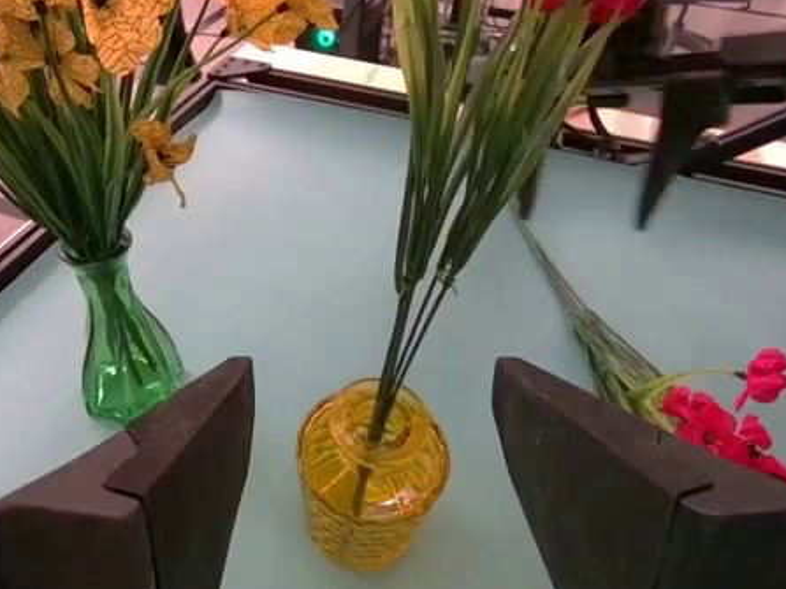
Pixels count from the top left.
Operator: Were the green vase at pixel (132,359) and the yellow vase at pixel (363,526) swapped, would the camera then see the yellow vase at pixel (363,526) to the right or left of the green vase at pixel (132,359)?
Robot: left
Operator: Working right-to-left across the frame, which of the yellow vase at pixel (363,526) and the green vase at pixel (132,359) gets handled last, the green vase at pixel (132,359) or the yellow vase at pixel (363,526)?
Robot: the green vase
